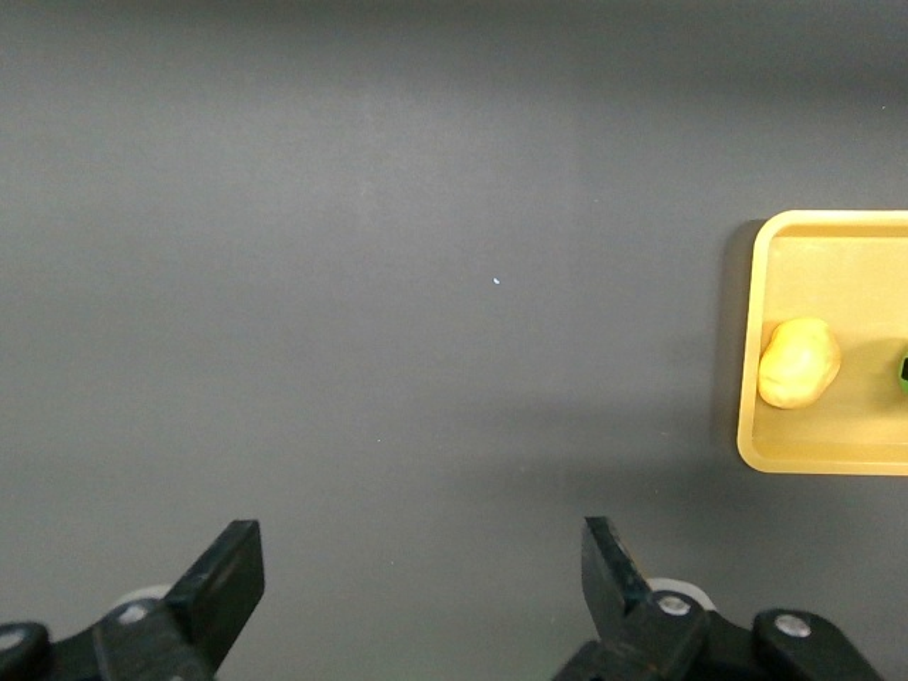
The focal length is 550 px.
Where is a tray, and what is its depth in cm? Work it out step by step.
Pixel: (833, 266)
Edge pixels: (822, 212), (822, 473)
Span in pixels = 473 - 212 = 261 px
Real span ≈ 26.3 cm
Depth = focal length * real span / span in pixels = 550 * 26.3 / 261 = 55.4 cm
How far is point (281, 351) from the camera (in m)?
0.594
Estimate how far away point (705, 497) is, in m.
0.597
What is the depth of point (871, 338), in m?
0.561
